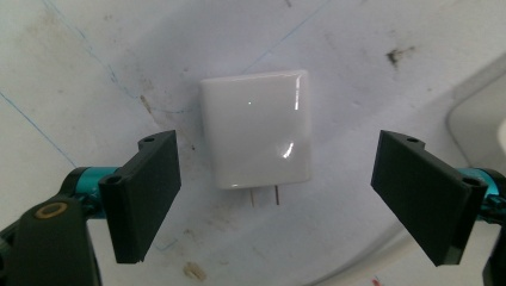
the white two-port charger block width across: 44 mm
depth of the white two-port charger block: 105 mm
